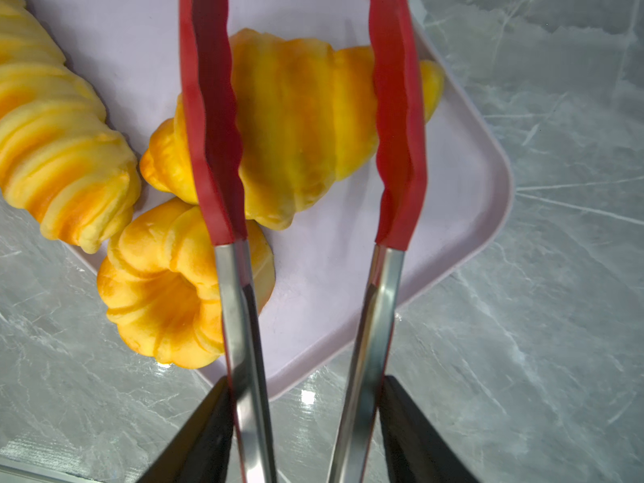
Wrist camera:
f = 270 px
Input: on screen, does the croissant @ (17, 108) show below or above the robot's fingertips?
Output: In the camera image, the croissant @ (17, 108) is above the robot's fingertips.
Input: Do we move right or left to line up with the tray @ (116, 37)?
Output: My answer: left.
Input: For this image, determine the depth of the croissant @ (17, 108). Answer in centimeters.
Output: 12.2 cm or so.
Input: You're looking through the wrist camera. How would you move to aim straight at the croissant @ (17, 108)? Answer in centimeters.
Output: Slide 13.3 cm to the left and 8.1 cm up.
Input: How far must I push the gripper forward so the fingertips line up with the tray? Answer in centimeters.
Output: That'd be 11.3 cm.
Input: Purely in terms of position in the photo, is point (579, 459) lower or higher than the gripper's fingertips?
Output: In the photo, point (579, 459) appears lower than the gripper's fingertips.
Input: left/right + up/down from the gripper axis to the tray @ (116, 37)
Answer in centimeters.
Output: To line the gripper up with the tray @ (116, 37) in its own frame, it should move 10.6 cm to the left and 11.2 cm up.
